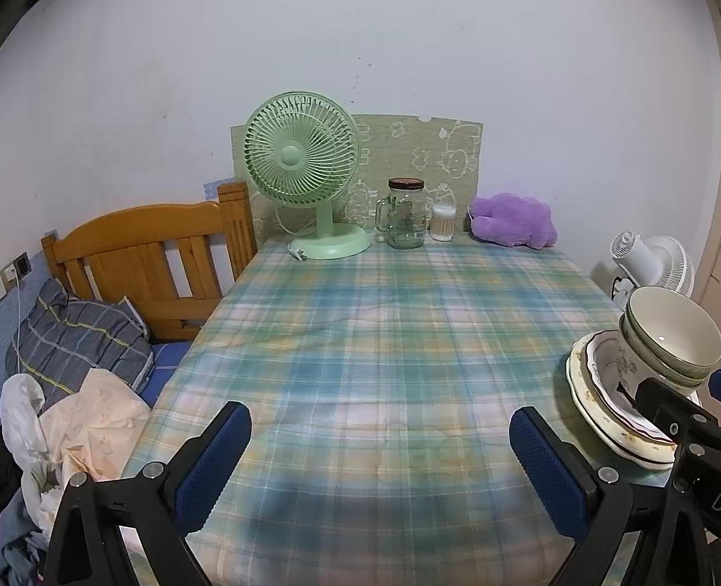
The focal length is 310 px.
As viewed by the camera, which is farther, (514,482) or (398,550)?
(514,482)

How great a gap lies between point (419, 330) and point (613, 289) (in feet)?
2.132

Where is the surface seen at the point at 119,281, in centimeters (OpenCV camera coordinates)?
(-78.7, -5.4, 78.8)

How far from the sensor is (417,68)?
0.552 metres

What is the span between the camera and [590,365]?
24.8cm

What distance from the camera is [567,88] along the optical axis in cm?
52.3

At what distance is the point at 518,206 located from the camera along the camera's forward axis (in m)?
0.628

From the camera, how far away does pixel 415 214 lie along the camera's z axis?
0.597 m

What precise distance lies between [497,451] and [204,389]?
312mm

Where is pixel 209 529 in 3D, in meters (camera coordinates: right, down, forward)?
(-0.126, 0.184, 0.173)

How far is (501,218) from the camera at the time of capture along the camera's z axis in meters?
0.642

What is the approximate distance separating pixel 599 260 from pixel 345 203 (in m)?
0.778

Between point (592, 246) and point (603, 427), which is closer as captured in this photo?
point (603, 427)

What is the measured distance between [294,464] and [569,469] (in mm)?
233

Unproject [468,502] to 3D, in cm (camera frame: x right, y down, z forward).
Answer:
(8.5, 16.6, 19.5)

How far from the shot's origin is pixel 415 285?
49.8 centimetres

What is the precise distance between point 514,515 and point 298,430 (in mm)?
207

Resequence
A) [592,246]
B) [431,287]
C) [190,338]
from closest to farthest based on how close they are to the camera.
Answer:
[431,287] < [592,246] < [190,338]

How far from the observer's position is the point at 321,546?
6.71 inches

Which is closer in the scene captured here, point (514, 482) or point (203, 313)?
point (514, 482)

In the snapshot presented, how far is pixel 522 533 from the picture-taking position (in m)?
0.161

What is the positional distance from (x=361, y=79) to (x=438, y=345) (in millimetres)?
584

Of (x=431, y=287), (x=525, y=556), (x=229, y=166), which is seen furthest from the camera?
(x=229, y=166)
